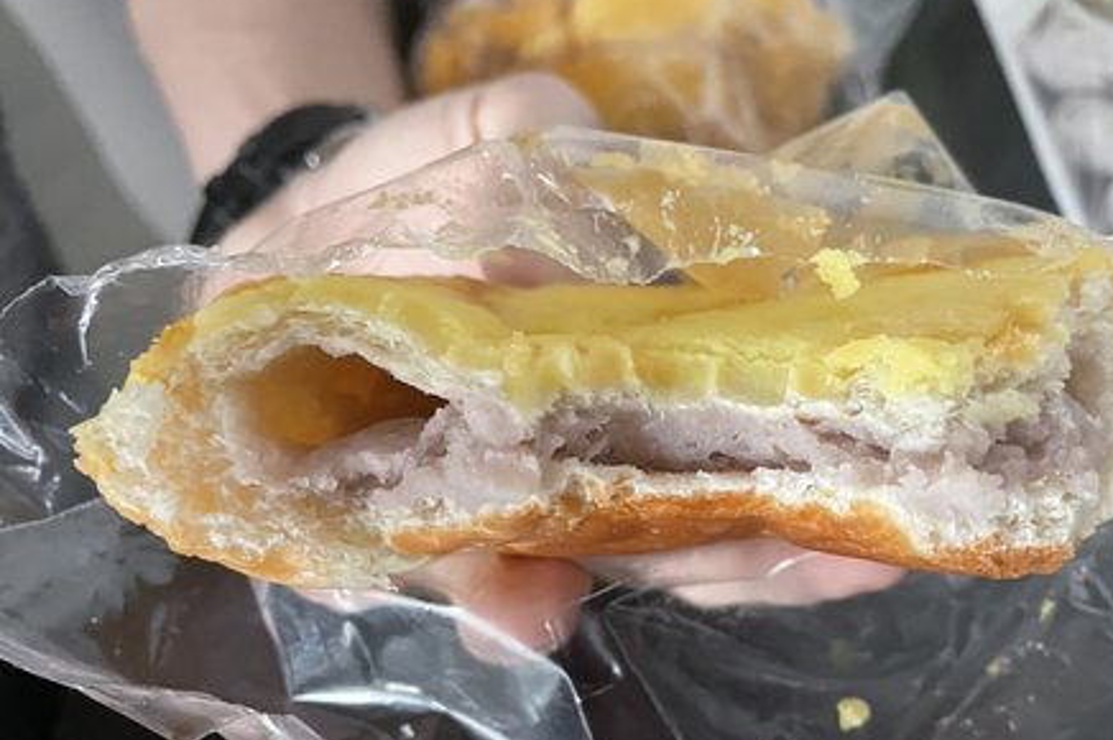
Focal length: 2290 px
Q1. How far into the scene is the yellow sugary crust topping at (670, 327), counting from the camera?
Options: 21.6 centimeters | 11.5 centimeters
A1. 21.6 centimeters

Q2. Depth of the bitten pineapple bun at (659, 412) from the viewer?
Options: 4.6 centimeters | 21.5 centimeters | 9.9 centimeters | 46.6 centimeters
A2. 21.5 centimeters

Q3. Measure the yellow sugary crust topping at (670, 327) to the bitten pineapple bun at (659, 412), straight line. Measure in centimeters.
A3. 0.8 centimeters

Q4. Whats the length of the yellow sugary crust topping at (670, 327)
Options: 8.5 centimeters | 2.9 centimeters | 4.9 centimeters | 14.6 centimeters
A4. 8.5 centimeters

